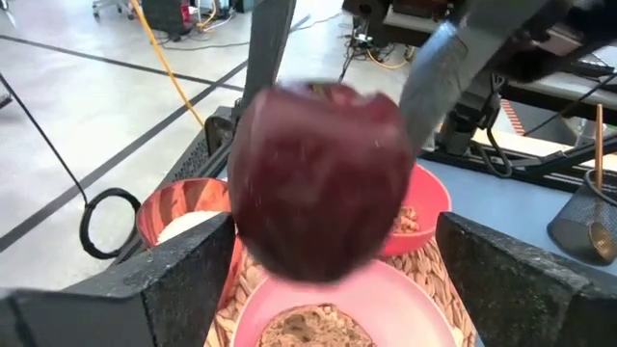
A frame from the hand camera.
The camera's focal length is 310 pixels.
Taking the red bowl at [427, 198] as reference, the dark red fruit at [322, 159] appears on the left side in the photo.
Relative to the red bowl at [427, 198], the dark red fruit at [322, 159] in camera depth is closer.
